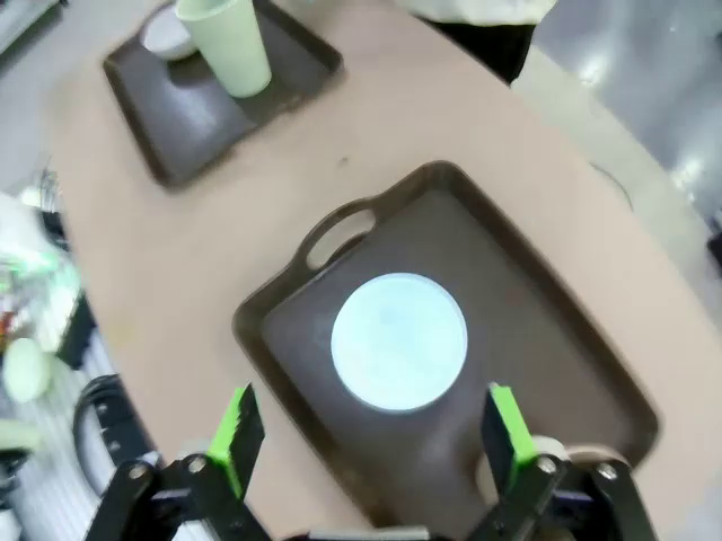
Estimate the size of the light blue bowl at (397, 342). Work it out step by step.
True size ~ 11.8 cm
Edge pixels: (399, 273), (399, 410)
Apparent size = 410 - 273 = 137 px
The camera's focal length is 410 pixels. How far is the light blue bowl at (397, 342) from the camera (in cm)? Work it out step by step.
Depth = focal length * true size / apparent size = 410 * 11.8 / 137 = 35.3 cm
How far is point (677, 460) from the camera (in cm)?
33.4
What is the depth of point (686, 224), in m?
1.226
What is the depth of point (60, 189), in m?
0.496
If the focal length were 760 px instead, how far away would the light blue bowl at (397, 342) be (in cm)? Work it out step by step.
Depth = focal length * true size / apparent size = 760 * 11.8 / 137 = 65.5 cm
